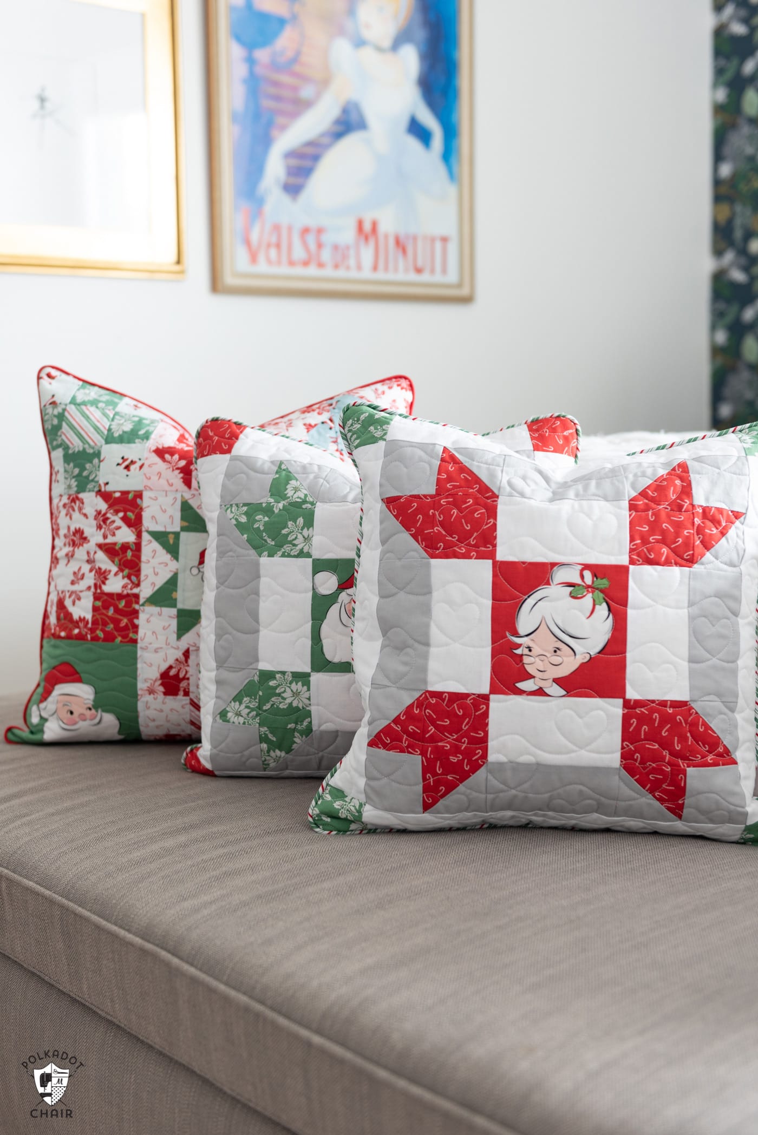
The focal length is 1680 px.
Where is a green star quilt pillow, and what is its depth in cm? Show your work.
Pixel: (289, 597)
Endpoints: (225, 774), (368, 427)
Span in pixels = sqrt((368 - 225)^2 + (774 - 427)^2) = 375 px
Actual span ≈ 47.0 cm
Distance from the camera = focal length * actual span / span in pixels = 1680 * 47.0 / 375 = 210.6 cm
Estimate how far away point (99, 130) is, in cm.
283.2
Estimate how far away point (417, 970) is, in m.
1.616
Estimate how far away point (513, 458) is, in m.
1.922
